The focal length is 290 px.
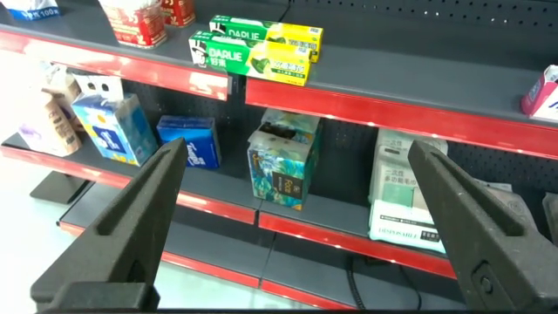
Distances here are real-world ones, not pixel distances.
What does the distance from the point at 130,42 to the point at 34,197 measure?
1185 millimetres

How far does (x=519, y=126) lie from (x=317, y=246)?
2.429ft

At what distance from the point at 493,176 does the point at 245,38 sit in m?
0.77

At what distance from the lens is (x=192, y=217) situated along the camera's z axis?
105.9 centimetres

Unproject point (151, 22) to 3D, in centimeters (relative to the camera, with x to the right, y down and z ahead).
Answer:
(-19.8, -22.1, 45.0)

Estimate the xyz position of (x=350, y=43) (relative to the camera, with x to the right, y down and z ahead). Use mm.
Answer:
(131, -212, 506)

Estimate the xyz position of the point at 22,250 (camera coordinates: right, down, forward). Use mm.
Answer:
(-990, 341, 1119)

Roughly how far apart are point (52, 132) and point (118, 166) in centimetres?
18.8

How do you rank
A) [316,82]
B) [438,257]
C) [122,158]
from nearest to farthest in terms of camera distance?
[316,82] → [438,257] → [122,158]

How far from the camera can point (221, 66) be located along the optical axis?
43.1 centimetres

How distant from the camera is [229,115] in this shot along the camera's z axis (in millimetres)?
899

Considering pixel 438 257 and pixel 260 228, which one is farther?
pixel 260 228

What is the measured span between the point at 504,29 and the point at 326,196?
504mm

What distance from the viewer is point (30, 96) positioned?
71.0 centimetres

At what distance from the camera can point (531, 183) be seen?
77.3 centimetres

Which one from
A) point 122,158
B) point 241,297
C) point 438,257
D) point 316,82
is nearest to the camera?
point 316,82

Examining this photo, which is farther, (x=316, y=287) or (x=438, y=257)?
(x=316, y=287)

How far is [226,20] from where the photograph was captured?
45.6 cm

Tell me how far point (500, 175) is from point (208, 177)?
798 mm

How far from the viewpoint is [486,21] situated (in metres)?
0.54

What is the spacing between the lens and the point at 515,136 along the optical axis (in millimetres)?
378

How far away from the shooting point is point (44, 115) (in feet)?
2.41

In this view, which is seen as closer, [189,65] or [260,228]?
[189,65]
